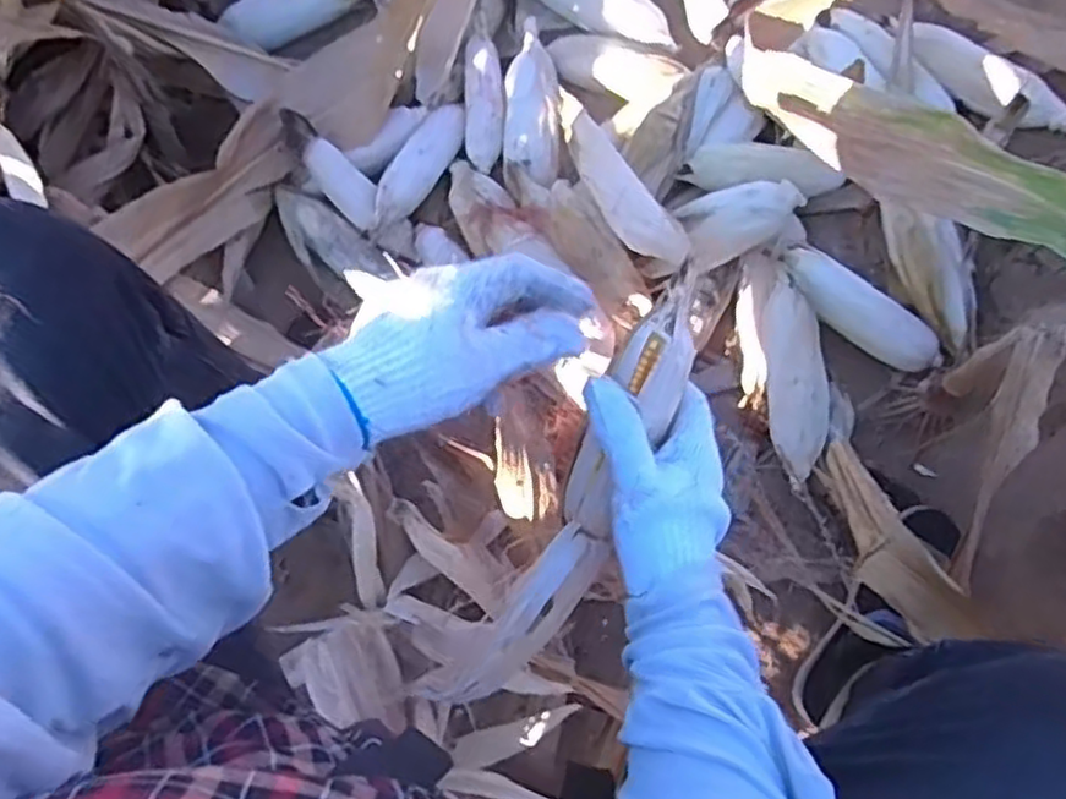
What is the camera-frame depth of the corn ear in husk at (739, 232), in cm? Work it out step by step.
Edge pixels: (690, 253), (806, 198)
Actual size across the line of sight ~ 13.7 cm
Size in the image = sqrt((806 - 690)**2 + (253 - 198)**2) = 128 px
Focal length ~ 840 px
Distance = focal length * actual size / size in the image = 840 * 13.7 / 128 = 89.9 cm
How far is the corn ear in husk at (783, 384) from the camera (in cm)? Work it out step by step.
Edge pixels: (758, 251), (802, 489)
Actual size across the line of sight ~ 25.6 cm
Size in the image = sqrt((802 - 758)**2 + (489 - 251)**2) = 242 px
Distance = focal length * actual size / size in the image = 840 * 25.6 / 242 = 88.9 cm
